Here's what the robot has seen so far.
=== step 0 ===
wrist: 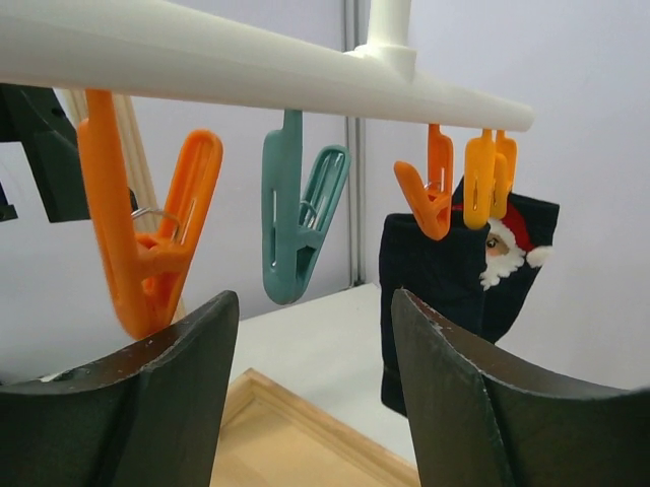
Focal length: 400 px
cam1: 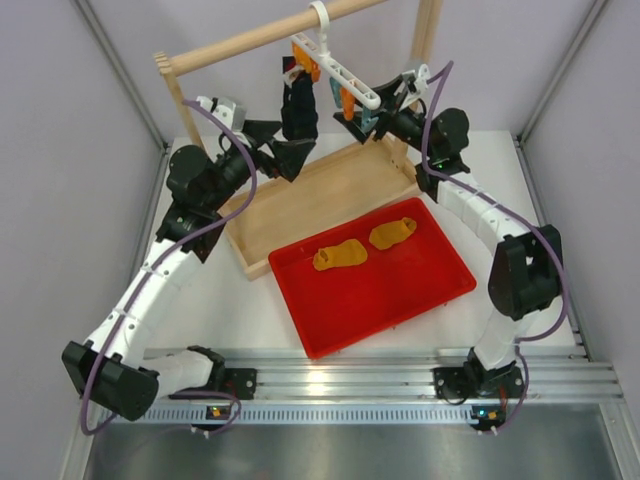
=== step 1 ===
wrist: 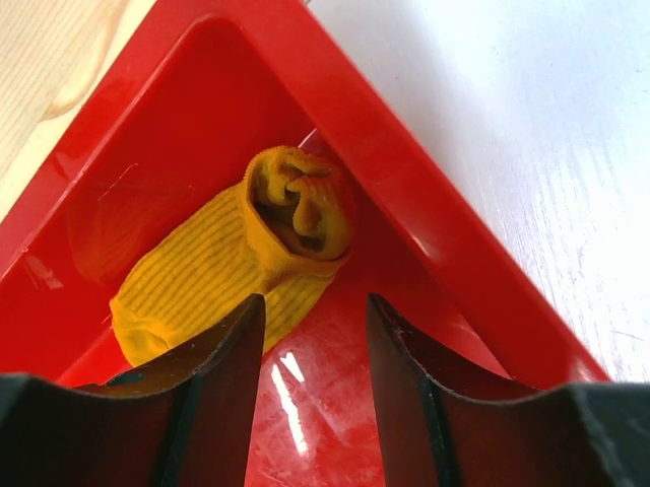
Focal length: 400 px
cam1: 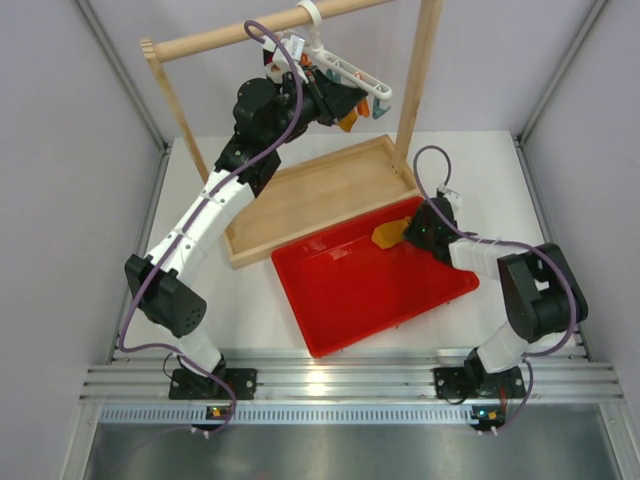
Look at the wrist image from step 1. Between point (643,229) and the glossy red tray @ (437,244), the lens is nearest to the glossy red tray @ (437,244).
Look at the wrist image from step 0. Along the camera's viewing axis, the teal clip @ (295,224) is 130 millimeters out.
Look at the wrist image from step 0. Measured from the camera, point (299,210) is 140 millimeters away.
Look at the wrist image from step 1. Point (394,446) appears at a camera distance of 91 millimeters.
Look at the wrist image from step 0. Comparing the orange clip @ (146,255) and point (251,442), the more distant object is point (251,442).
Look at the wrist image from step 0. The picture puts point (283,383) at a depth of 652 millimeters.
